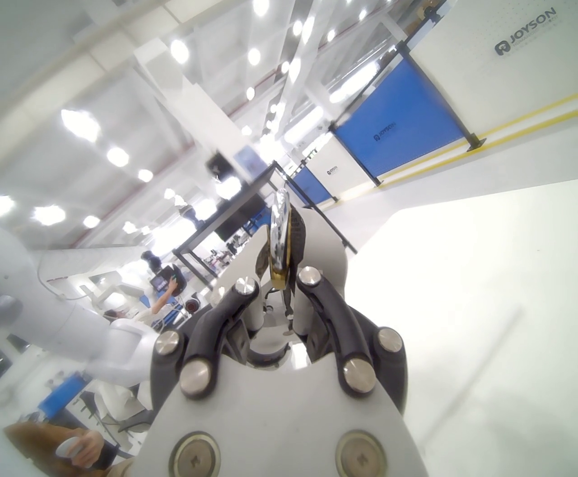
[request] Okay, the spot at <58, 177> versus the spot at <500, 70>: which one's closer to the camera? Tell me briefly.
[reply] The spot at <500, 70> is nearer.
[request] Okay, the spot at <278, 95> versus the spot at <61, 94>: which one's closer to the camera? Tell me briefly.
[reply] The spot at <61, 94> is nearer.
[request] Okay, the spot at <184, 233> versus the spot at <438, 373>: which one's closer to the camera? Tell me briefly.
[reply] The spot at <438, 373> is nearer.
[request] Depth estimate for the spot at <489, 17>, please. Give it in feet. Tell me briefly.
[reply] About 4.0 feet from the camera.
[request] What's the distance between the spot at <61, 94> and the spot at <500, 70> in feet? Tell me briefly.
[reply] Close to 11.6 feet.
